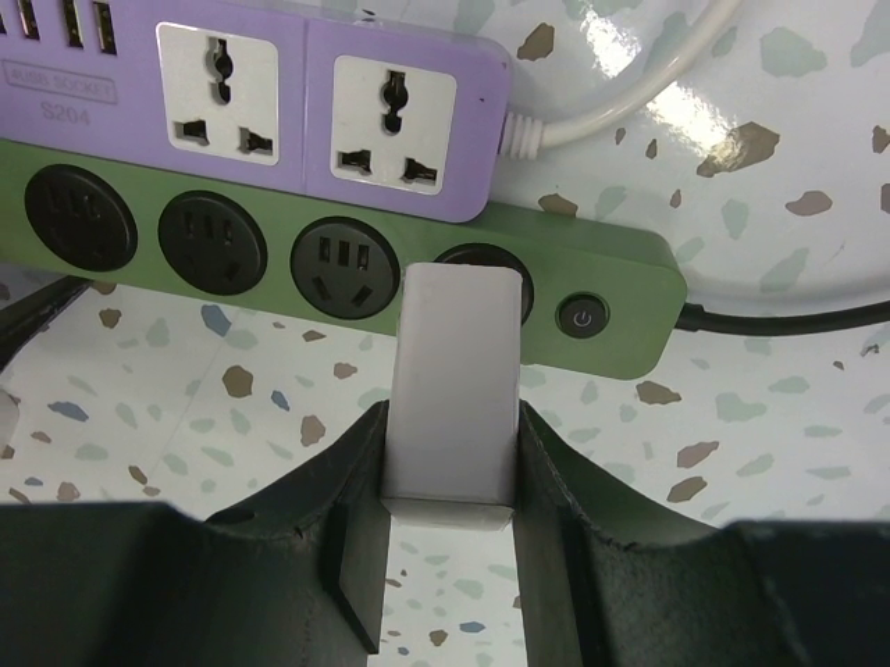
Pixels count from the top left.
If the camera had to face the strip squarely, which way would it rotate, right or left?
right

Does the strip appear somewhere other than right of the photo's centre?
no

